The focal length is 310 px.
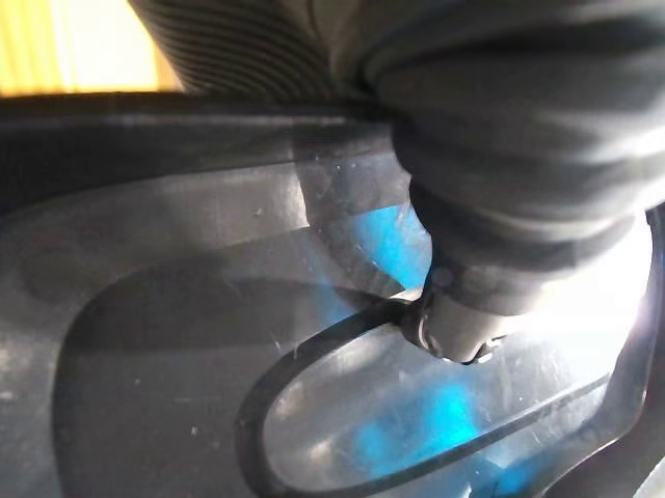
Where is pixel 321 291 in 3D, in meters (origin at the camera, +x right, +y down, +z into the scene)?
(-0.007, 0.011, 0.104)

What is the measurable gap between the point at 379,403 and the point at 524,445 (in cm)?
9.6

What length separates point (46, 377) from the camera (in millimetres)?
82

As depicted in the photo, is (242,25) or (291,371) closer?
(242,25)

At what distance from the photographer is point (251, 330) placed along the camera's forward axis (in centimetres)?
10.0

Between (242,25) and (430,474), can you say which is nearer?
(242,25)

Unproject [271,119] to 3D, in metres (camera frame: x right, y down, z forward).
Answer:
(-0.015, -0.029, 0.067)

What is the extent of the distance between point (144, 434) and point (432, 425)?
0.114 metres

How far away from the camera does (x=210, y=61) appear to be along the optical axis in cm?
9.2

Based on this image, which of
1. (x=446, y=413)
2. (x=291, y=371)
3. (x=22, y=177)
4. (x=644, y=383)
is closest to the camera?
(x=22, y=177)

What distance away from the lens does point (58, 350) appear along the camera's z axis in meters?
0.084

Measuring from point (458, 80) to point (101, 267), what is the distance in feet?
0.311

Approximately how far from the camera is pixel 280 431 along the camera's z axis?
110 millimetres

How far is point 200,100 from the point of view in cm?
6.1

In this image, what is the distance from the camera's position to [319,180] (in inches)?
3.56

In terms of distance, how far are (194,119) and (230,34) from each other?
38 millimetres

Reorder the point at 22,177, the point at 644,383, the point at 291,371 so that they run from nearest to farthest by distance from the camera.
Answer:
the point at 22,177
the point at 291,371
the point at 644,383

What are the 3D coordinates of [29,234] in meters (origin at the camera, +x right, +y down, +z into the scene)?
(-0.074, -0.005, 0.074)

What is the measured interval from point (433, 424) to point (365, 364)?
0.053 m

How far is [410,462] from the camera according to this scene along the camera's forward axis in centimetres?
14.1

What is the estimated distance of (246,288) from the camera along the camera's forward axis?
97 millimetres

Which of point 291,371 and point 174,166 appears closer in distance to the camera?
point 174,166

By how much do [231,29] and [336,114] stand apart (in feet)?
0.129
